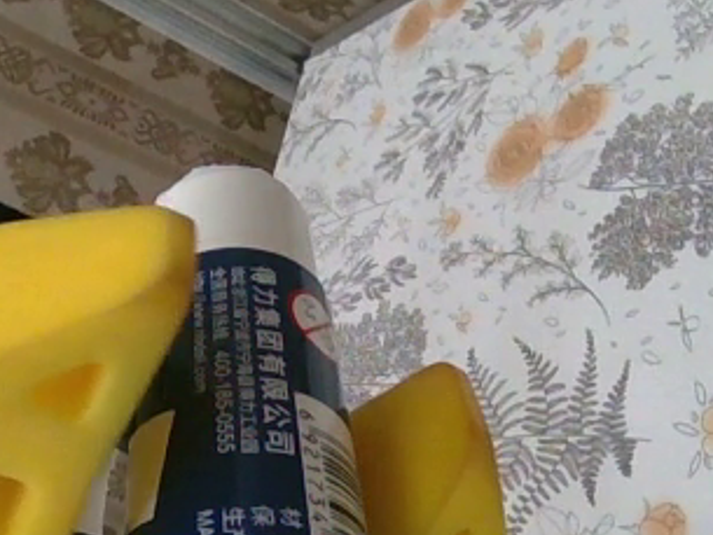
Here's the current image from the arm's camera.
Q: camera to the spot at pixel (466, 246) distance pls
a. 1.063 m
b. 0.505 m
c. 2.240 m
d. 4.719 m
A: b. 0.505 m
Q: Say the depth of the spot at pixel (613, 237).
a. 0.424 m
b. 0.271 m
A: a. 0.424 m
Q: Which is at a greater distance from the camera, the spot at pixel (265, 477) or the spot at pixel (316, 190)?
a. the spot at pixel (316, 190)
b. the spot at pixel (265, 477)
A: a. the spot at pixel (316, 190)
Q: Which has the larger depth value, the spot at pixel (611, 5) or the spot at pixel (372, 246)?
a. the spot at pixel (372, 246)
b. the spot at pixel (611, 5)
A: a. the spot at pixel (372, 246)
